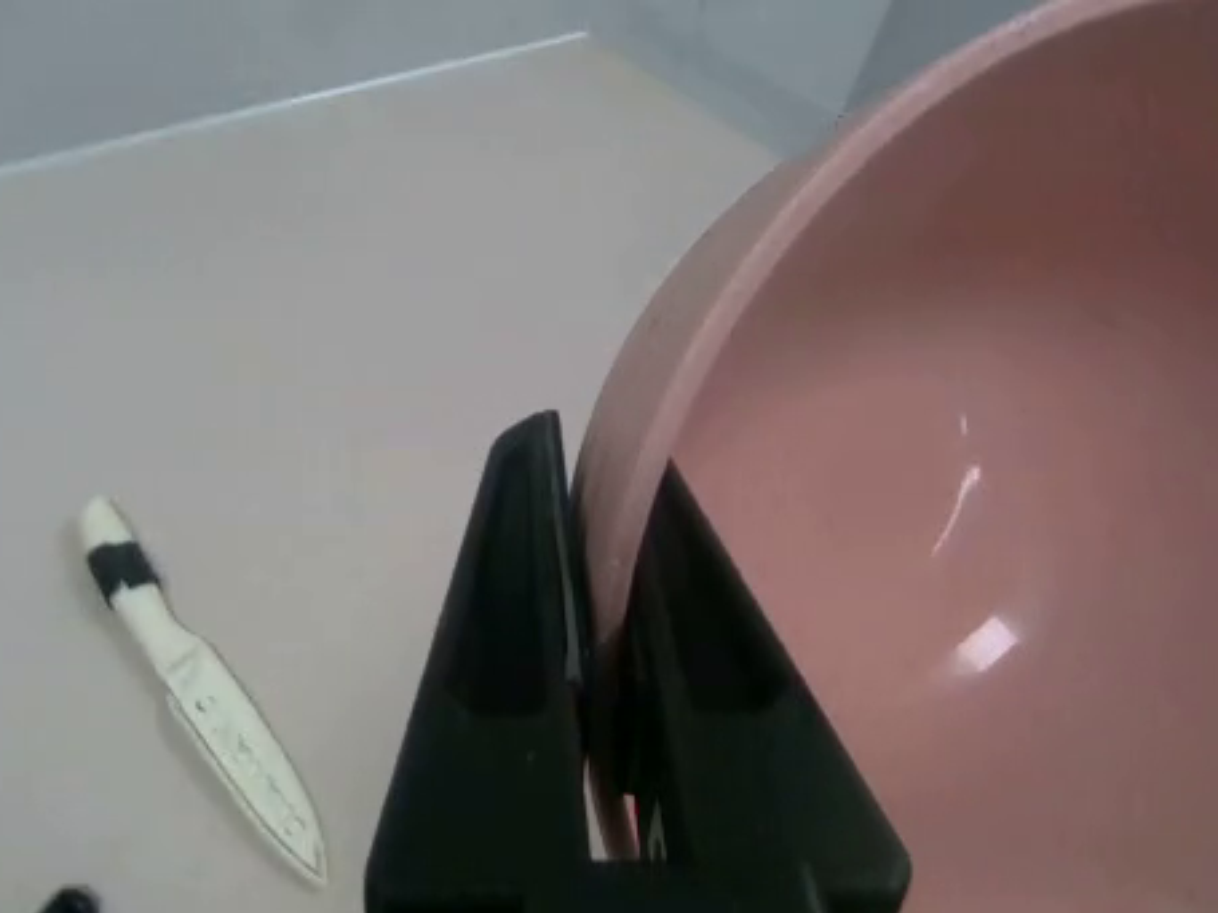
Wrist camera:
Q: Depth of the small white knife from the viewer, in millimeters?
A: 355
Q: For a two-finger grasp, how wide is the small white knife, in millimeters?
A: 27
